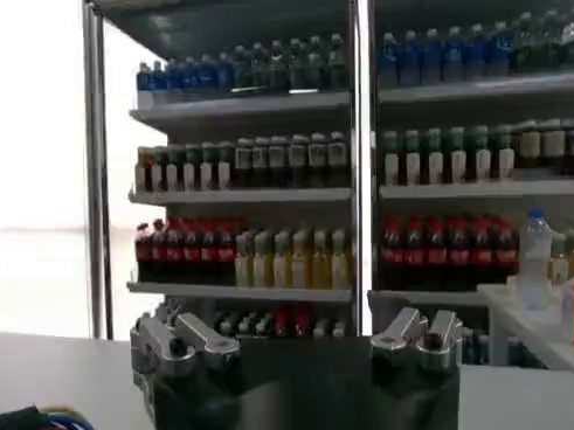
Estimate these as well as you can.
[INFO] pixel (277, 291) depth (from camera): 138.2 centimeters.
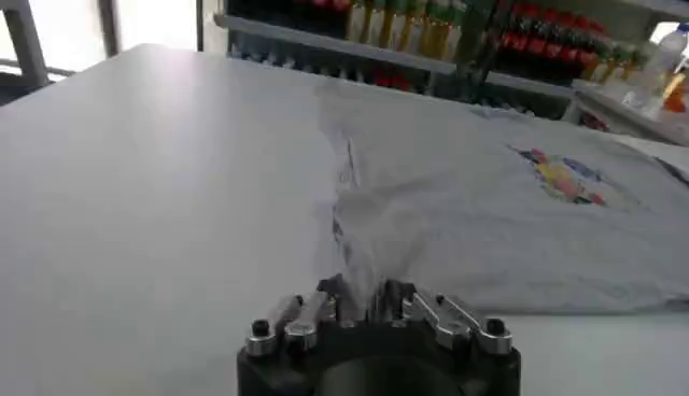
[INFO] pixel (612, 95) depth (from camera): 112.2 centimeters.
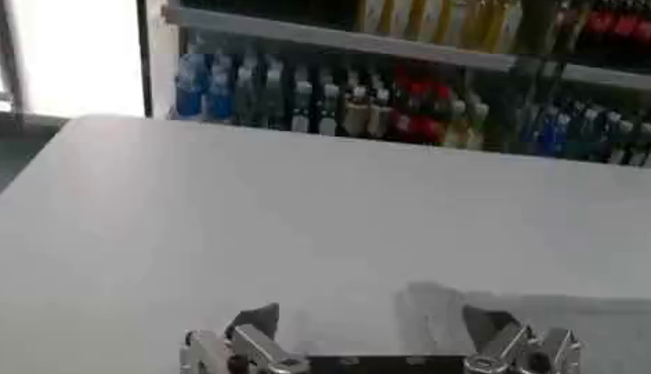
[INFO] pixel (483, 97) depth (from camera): 133.8 centimeters.
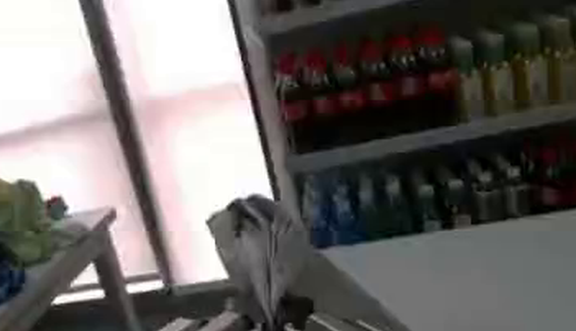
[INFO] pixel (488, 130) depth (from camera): 135.2 centimeters.
